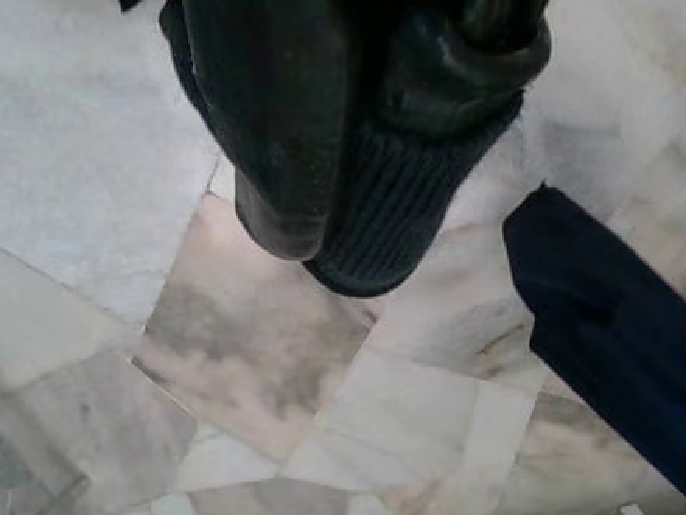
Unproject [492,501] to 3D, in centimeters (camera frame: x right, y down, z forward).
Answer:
(29.2, 47.8, 120.8)

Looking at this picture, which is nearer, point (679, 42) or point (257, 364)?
point (679, 42)

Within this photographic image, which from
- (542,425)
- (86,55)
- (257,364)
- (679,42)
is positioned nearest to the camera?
(86,55)

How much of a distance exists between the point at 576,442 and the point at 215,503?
670mm

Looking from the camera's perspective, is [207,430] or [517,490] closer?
[207,430]

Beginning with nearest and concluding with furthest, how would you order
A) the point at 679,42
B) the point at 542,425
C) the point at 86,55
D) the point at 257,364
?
1. the point at 86,55
2. the point at 679,42
3. the point at 257,364
4. the point at 542,425

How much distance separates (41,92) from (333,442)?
27.01 inches

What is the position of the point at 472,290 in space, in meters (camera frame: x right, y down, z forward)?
(0.190, 0.049, 0.930)

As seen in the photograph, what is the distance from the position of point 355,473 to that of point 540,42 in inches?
42.53

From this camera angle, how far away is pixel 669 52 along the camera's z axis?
799mm

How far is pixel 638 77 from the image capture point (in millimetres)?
808

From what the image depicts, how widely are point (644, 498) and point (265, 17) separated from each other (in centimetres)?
148.1

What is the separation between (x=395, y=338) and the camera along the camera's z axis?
951 millimetres

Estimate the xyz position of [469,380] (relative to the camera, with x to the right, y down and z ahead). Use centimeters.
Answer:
(20.6, 20.2, 102.5)

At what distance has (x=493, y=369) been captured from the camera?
1.023 meters

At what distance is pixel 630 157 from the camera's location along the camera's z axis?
34.03 inches

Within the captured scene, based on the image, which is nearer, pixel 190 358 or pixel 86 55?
pixel 86 55

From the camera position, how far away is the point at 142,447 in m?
0.969

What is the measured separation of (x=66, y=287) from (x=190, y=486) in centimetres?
42.7

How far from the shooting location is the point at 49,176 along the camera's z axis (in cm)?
73.2

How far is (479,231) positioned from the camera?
2.891 ft

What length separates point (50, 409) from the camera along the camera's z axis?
2.954 ft

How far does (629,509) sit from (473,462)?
40.9 centimetres
